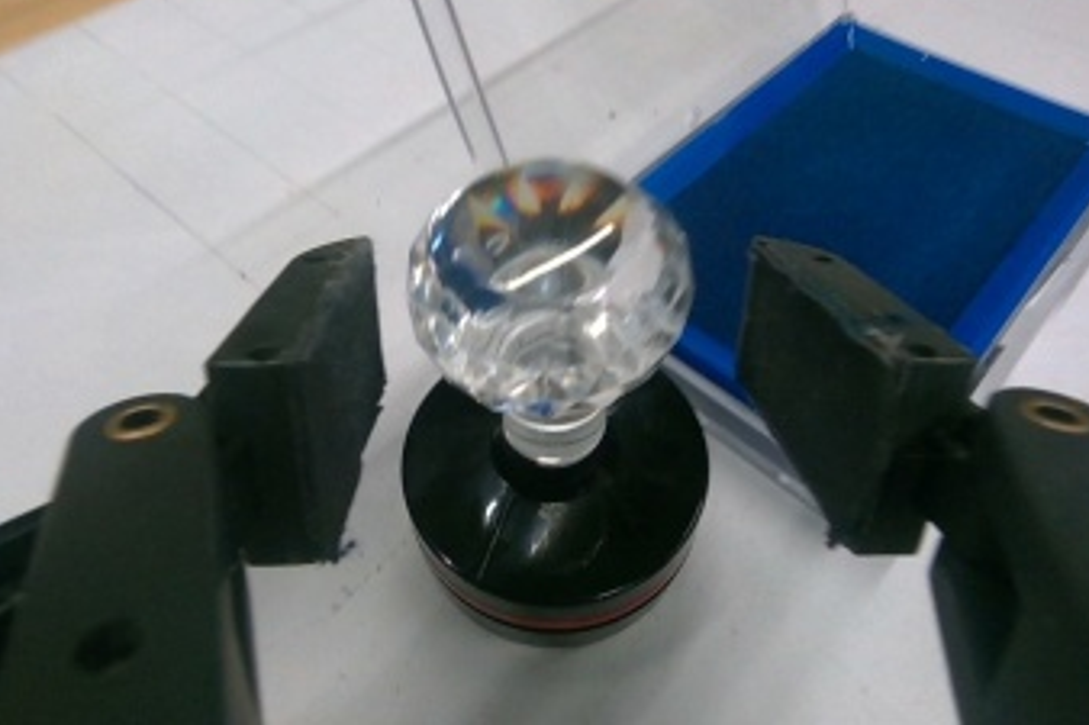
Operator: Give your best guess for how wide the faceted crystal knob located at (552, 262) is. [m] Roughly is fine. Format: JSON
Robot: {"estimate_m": 0.03}
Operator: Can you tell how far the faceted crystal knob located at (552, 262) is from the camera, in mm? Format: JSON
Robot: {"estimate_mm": 80}
